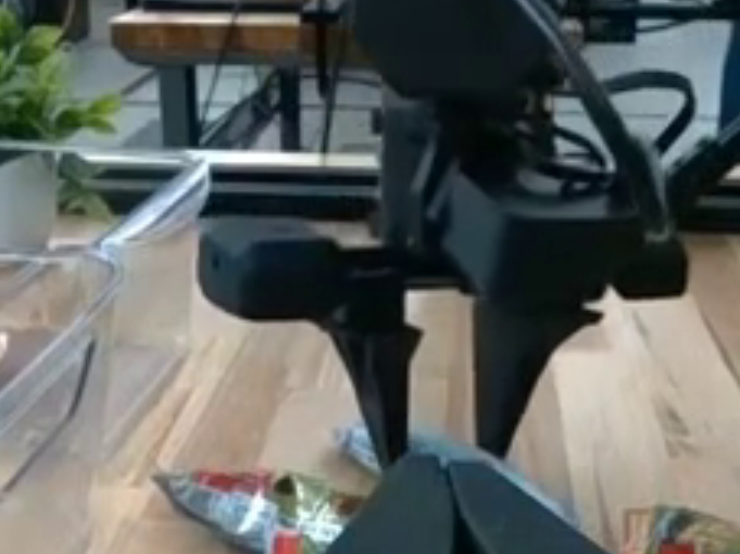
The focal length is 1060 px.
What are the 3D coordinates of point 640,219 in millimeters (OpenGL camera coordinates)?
(89, 18, -349)

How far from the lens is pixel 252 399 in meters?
0.506

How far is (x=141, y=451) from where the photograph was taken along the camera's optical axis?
458 mm

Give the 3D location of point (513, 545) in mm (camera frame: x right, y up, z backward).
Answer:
(11, -21, -81)

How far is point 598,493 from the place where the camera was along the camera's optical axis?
1.407 feet

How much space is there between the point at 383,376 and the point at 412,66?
0.126 metres

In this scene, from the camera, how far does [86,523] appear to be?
40.6 cm

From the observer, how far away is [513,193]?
1.147 feet

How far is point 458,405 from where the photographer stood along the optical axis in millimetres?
502

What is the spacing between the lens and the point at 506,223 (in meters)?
0.337

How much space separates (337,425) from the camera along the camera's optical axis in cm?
48.2

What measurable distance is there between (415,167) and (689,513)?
6.30 inches

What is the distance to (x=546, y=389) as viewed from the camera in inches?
20.50

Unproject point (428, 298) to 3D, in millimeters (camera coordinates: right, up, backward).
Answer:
(35, -14, -632)
